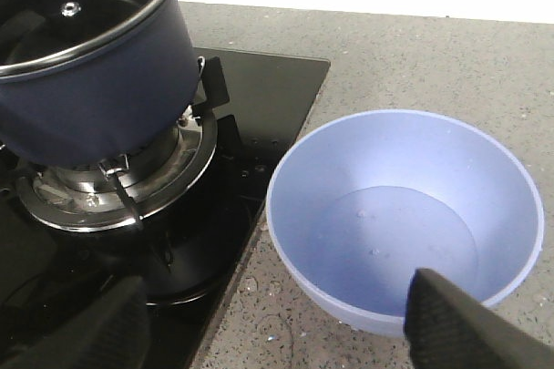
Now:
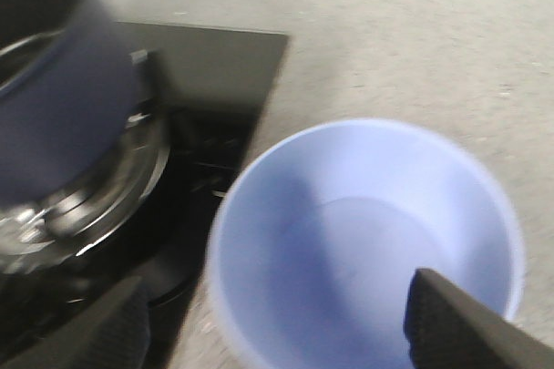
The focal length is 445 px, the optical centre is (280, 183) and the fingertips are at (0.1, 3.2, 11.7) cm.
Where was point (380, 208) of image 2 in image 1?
[411, 194]
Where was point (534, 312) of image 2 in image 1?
out of view
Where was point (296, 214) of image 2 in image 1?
[334, 197]
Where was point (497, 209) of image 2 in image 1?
[529, 188]
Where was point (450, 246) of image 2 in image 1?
[475, 229]
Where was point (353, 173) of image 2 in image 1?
[387, 162]
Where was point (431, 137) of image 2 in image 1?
[464, 125]
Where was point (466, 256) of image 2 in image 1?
[489, 238]
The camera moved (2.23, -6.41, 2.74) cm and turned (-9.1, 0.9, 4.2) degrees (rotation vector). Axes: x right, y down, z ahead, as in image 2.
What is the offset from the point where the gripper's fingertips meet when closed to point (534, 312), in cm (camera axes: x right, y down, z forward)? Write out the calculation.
Same point in image 1: out of view, so can't triangulate
Depth by eye ~ 25.9 cm
Right of the camera ~ 14.6 cm
Down from the camera ~ 7.4 cm
Offset = (right, down, depth) - fingertips = (14.6, 7.4, 25.9) - (0.1, 3.2, 11.7) = (14.5, 4.2, 14.2) cm
Between the fingers? no
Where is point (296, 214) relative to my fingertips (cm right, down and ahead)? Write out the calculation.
Same point in image 1: (334, 197)
Lens distortion: small
With the camera's turn undone = (334, 197) rotated by (9.1, -0.9, -4.2) degrees = (326, 122)
Disparity in y = 122 - 214 = -92 px
Pixels from centre = 122 - 183 = -61 px
Depth = (focal length * move down - pixels from centre * move ahead) / disparity = (445 * (-6.41) - (-61) * 2.74) / (-92) = (-2852.45 - (-167.14)) / (-92) = -2685.31 / (-92) = 29.2 cm
Right of the camera = (x - centre x) * depth / focal length = (296 - 280) * 29.2 / 445 = 1.0 cm
Down from the camera = (y - centre y) * depth / focal length = (214 - 183) * 29.2 / 445 = 2.0 cm
Offset = (right, down, depth) - fingertips = (1.0, 2.0, 29.2) - (0.1, 3.2, 11.7) = (0.9, -1.2, 17.5) cm
Between the fingers? no
